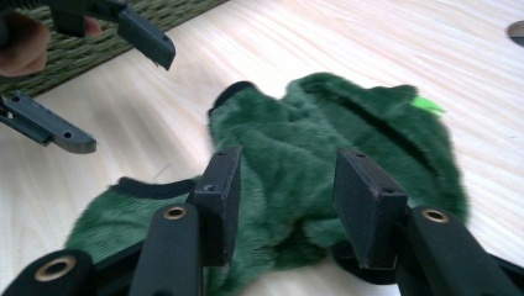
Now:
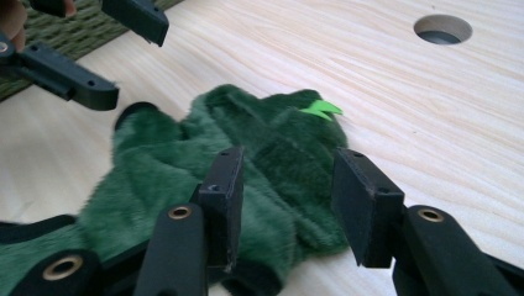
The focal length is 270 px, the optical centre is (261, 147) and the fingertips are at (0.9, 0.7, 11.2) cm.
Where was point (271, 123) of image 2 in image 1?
[386, 114]
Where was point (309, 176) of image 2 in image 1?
[408, 169]
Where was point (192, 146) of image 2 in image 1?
[303, 128]
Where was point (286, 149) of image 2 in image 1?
[381, 141]
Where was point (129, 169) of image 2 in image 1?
[241, 144]
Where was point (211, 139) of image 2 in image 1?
[318, 124]
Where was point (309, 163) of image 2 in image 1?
[406, 157]
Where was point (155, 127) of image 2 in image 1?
[263, 106]
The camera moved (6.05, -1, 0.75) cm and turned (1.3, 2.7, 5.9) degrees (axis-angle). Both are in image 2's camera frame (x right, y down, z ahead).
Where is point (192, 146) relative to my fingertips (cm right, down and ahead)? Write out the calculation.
Same point in image 1: (303, 128)
Lens distortion: small
With the camera's turn undone = (303, 128) rotated by (-1.3, -2.7, -5.9) degrees = (288, 131)
Shift in x = 288 - 192 = 96 px
Pixels from centre = 288 - 261 = 27 px
Depth = (focal length * move right - pixels from centre * move ahead) / shift = (270 * 6.05 - 27 * 0.75) / 96 = (1633.5 - 20.25) / 96 = 1613.25 / 96 = 16.8 cm
Right of the camera = (x - centre x) * depth / focal length = (192 - 261) * 16.8 / 270 = -4.3 cm
Down from the camera = (y - centre y) * depth / focal length = (146 - 147) * 16.8 / 270 = -0.1 cm
From the fingertips = (right, down, depth) - fingertips = (-4.3, -0.1, 16.8) - (0.9, 0.7, 11.2) = (-5.2, -0.8, 5.6) cm
Between the fingers? no
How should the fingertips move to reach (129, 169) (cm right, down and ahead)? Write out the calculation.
Same point in image 1: (241, 144)
Lens distortion: small
With the camera's turn undone = (241, 144) rotated by (-1.3, -2.7, -5.9) degrees = (228, 153)
Shift in x = 228 - 129 = 99 px
Pixels from centre = 228 - 261 = -33 px
Depth = (focal length * move right - pixels from centre * move ahead) / shift = (270 * 6.05 - (-33) * 0.75) / 99 = (1633.5 - (-24.75)) / 99 = 1658.25 / 99 = 16.8 cm
Right of the camera = (x - centre x) * depth / focal length = (129 - 261) * 16.8 / 270 = -8.2 cm
Down from the camera = (y - centre y) * depth / focal length = (169 - 147) * 16.8 / 270 = 1.4 cm
From the fingertips = (right, down, depth) - fingertips = (-8.2, 1.4, 16.8) - (0.9, 0.7, 11.2) = (-9.1, 0.7, 5.6) cm
Between the fingers? no
